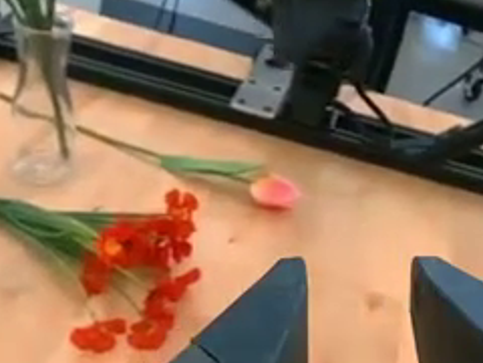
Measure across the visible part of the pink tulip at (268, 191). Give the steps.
Actual size ≈ 4.7 cm
Endpoints: (250, 191), (300, 191)
Apparent size = 300 - 250 = 50 px
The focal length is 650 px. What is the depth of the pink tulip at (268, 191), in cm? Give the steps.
Depth = focal length × actual size / apparent size = 650 × 4.7 / 50 = 61.1 cm
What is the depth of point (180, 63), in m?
0.787
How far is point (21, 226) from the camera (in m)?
0.518
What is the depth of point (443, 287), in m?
0.092
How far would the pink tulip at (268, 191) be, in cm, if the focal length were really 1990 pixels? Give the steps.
Depth = focal length × actual size / apparent size = 1990 × 4.7 / 50 = 187.1 cm
